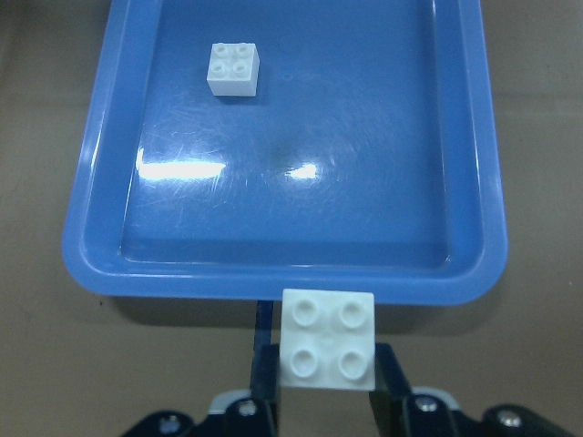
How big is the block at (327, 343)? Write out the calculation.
Real span ≈ 3.1 cm
Edges: (326, 388), (330, 292)
Span in the image = √((330 - 326)² + (388 - 292)²) = 96 px
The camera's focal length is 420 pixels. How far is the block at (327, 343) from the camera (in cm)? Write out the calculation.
Distance = focal length × real span / span in the image = 420 × 3.1 / 96 = 13.6 cm
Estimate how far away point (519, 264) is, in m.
0.257
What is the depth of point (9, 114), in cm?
33.1
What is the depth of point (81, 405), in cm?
25.7
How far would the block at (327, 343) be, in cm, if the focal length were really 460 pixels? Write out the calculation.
Distance = focal length × real span / span in the image = 460 × 3.1 / 96 = 14.9 cm
